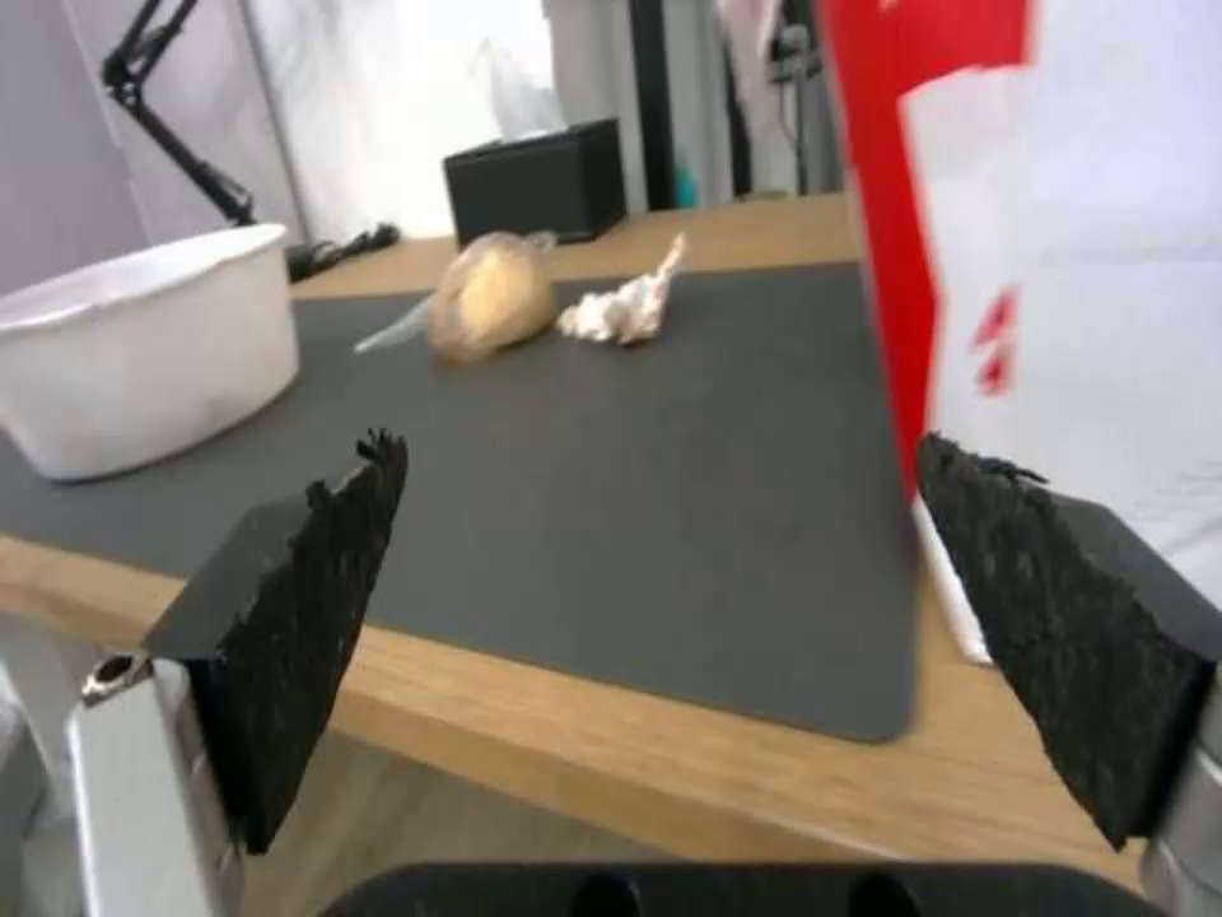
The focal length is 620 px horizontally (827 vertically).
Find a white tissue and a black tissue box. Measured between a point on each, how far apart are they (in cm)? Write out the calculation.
White tissue: pixel (621, 316), depth: about 45.3 cm
Black tissue box: pixel (558, 182), depth: about 74.9 cm
Gap across the image: about 18.8 cm
Depth gap = 74.9 - 45.3 = 29.6 cm
Straight-line distance = sqrt(gap across the image^2 + depth gap^2) = sqrt(18.8^2 + 29.6^2) = 35.1 cm
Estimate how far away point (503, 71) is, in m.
0.78
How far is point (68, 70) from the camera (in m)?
1.09
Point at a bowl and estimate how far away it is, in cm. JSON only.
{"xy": [138, 354], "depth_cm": 41.0}
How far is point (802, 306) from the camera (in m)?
0.47
